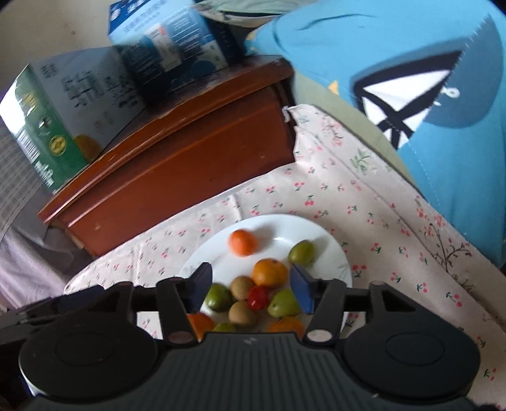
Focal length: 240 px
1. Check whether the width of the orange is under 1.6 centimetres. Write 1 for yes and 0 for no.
0
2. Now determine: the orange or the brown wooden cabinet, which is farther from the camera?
brown wooden cabinet
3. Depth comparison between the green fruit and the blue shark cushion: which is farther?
green fruit
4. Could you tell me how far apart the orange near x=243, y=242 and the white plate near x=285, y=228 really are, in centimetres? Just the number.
5.2
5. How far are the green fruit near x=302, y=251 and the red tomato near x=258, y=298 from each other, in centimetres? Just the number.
6.3
